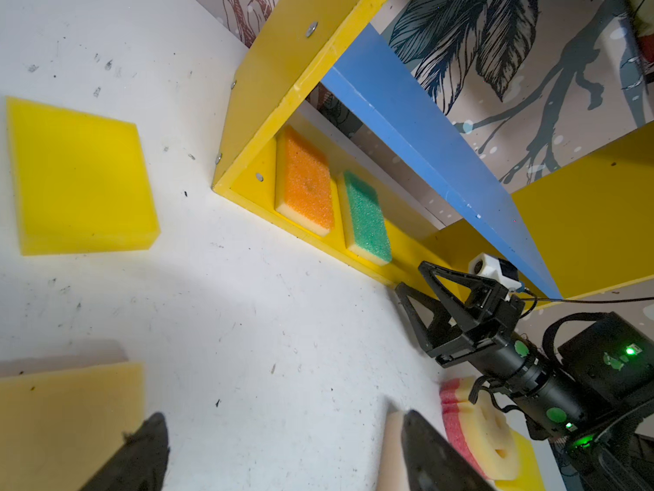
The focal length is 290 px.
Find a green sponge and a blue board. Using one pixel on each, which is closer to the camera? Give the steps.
Green sponge: pixel (365, 232), depth ≈ 37.1 cm
Blue board: pixel (374, 84), depth ≈ 23.6 cm
Depths: 23.6 < 37.1
Closer: blue board
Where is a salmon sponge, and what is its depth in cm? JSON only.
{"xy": [304, 181], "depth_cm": 32.4}
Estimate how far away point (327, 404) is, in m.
0.261
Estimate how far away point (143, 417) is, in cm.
15.4
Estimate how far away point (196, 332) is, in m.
0.211
